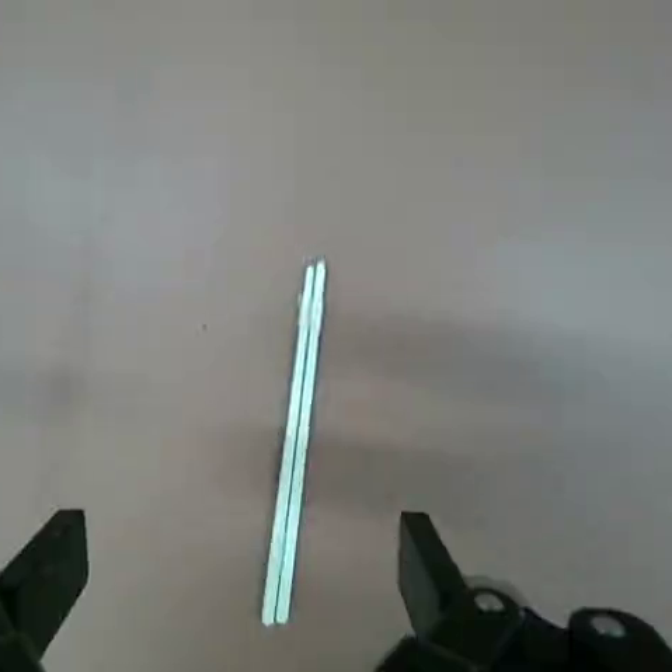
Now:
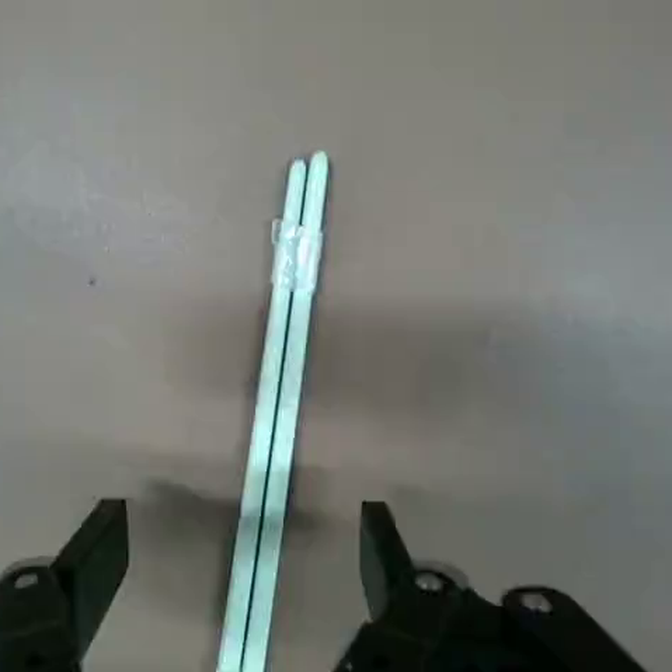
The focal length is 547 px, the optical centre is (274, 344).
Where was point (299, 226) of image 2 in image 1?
[312, 297]
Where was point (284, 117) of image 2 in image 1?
[304, 239]
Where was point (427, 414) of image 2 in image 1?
[384, 392]
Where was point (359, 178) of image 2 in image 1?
[344, 270]
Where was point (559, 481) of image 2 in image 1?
[456, 427]
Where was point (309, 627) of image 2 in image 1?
[324, 510]
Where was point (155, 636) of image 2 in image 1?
[240, 517]
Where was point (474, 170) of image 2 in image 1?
[404, 264]
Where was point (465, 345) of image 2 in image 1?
[402, 355]
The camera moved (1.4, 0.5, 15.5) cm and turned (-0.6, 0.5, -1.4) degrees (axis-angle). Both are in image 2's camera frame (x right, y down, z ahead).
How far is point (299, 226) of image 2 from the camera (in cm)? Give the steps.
Same point in image 1: (312, 297)
Lens distortion: small
Corrected for the turn = (312, 297) rotated by (0.6, -0.5, 1.4) degrees = (308, 292)
Disparity in y = 292 - 226 = 66 px
Pixels from centre = 292 - 344 = -52 px
Depth = (focal length * move down - pixels from centre * move ahead) / disparity = (547 * 0.5 - (-52) * 15.5) / 66 = (273.5 - (-806)) / 66 = 1079.5 / 66 = 16.4 cm
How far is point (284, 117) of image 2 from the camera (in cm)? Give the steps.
Same point in image 1: (304, 239)
Lens distortion: small
Corrected for the turn = (304, 239) rotated by (0.6, -0.5, 1.4) degrees = (302, 234)
Disparity in y = 234 - 117 = 117 px
Pixels from centre = 234 - 344 = -110 px
Depth = (focal length * move down - pixels from centre * move ahead) / disparity = (547 * 0.5 - (-110) * 15.5) / 117 = (273.5 - (-1705)) / 117 = 1978.5 / 117 = 16.9 cm
